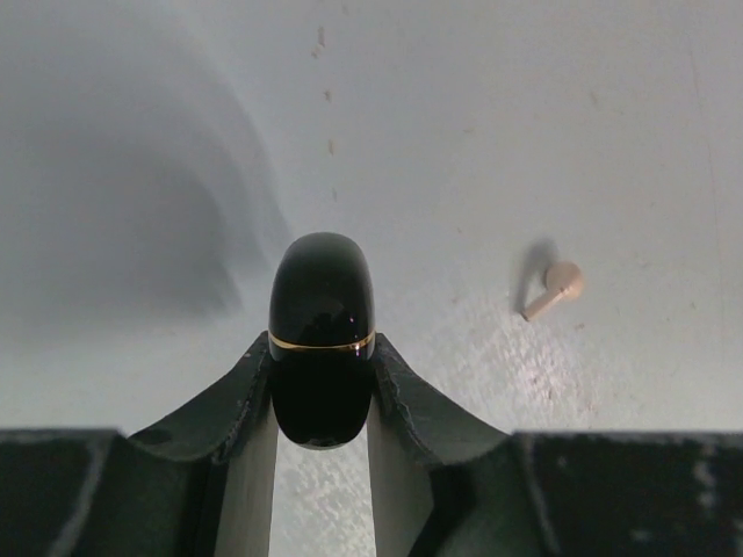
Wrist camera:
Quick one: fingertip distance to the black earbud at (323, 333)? Approx. 2.1 in
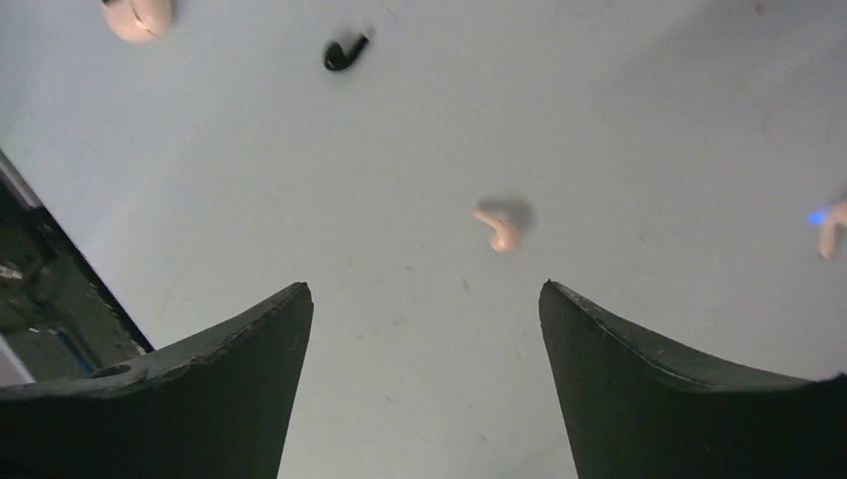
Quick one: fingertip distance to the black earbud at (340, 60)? Approx. 7.1 in
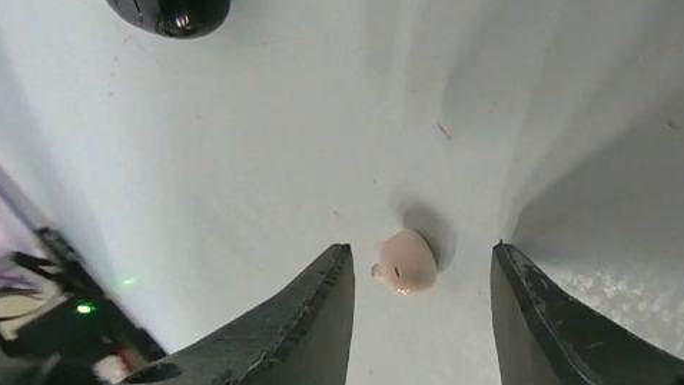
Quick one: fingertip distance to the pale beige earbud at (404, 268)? Approx. 1.1 in
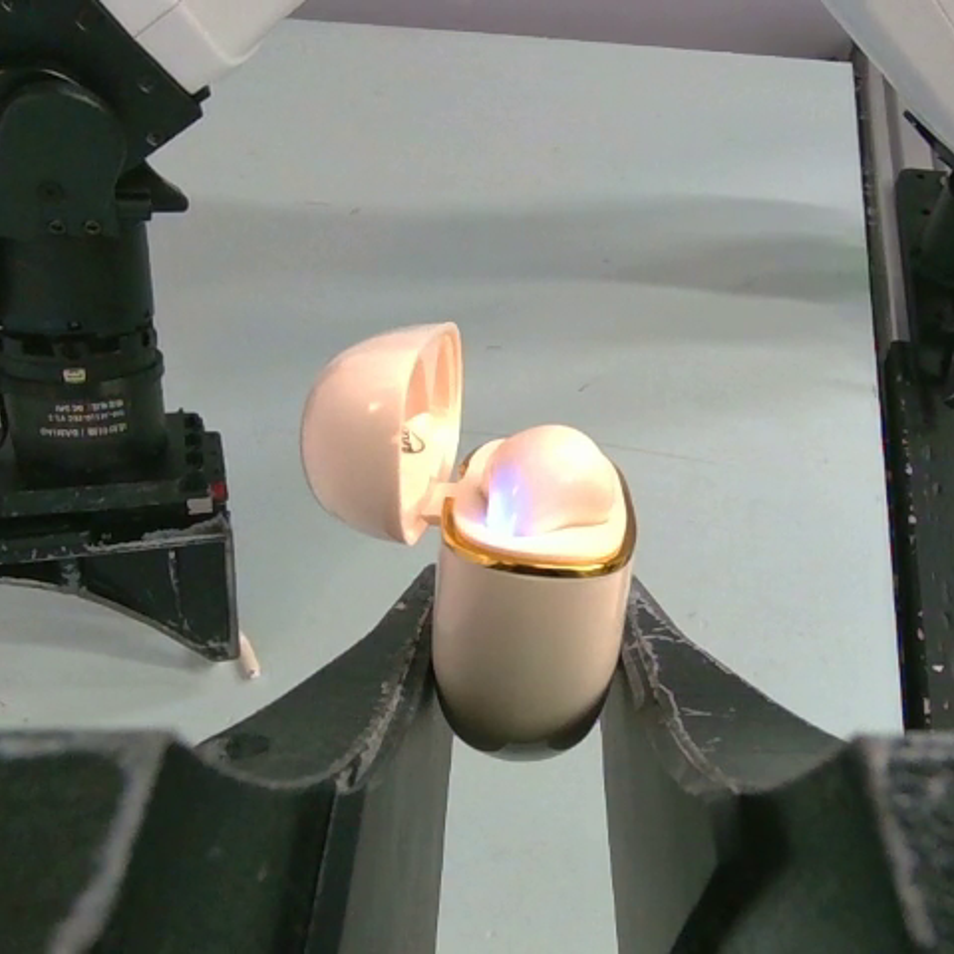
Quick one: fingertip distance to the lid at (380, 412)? Approx. 2.6 in
